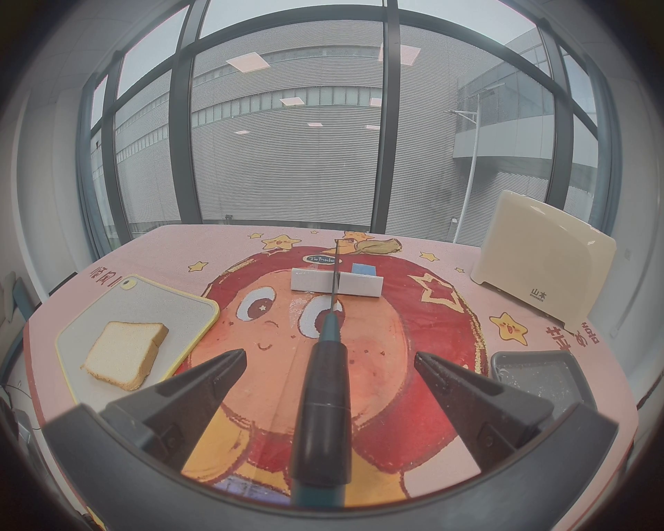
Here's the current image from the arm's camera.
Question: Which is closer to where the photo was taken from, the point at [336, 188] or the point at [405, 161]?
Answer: the point at [405, 161]

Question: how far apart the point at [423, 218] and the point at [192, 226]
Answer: about 122.3 centimetres

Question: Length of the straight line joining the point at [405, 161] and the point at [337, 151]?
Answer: about 41.4 centimetres

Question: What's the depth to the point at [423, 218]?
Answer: about 108.2 centimetres

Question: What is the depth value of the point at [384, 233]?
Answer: about 107.8 centimetres

